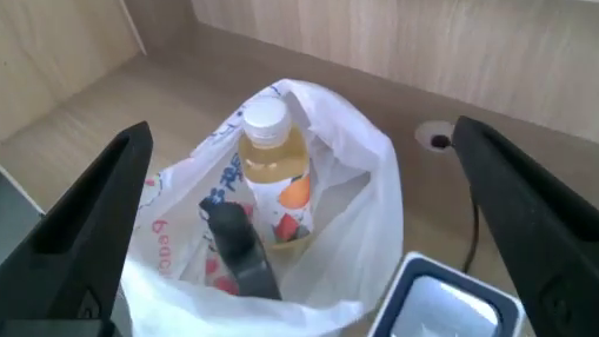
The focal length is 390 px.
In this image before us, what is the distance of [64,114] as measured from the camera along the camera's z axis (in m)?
0.648

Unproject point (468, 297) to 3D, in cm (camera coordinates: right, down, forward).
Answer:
(13.2, 10.1, 31.5)

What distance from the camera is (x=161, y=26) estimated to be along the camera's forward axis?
76.0 cm

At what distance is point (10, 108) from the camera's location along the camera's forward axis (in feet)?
2.017

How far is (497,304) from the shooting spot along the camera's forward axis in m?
0.308

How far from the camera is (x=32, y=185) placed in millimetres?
535

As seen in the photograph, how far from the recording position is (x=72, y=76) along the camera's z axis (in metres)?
0.669

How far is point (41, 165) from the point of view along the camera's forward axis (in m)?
0.563

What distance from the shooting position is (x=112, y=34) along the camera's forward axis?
2.293 ft

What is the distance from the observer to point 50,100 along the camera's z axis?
65.9cm
